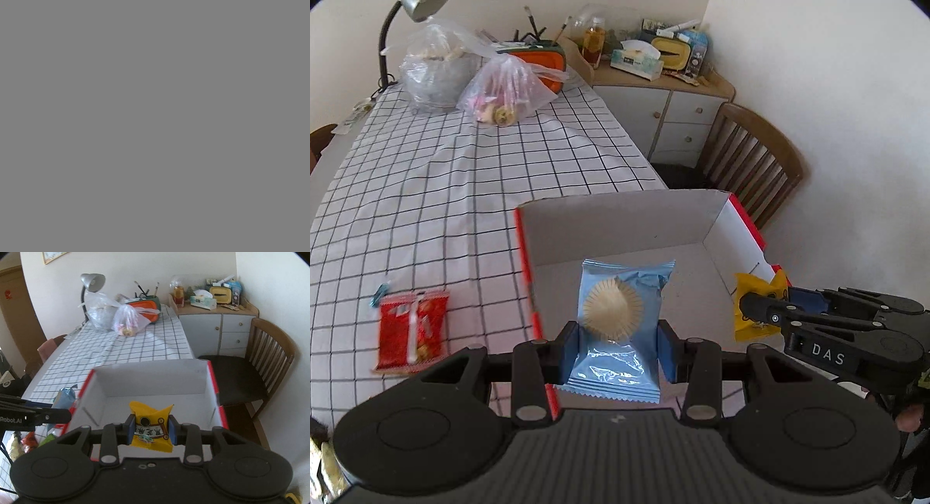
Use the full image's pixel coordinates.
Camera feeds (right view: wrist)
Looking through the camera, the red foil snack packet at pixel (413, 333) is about 24.7 centimeters away.
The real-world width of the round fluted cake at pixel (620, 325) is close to 2.9 centimeters.
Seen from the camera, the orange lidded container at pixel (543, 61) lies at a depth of 54.6 centimeters.
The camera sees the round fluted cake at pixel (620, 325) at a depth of 13.6 centimeters.
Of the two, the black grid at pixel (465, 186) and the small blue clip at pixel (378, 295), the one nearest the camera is the small blue clip.
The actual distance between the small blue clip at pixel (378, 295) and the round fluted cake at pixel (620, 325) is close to 34.1 centimeters.
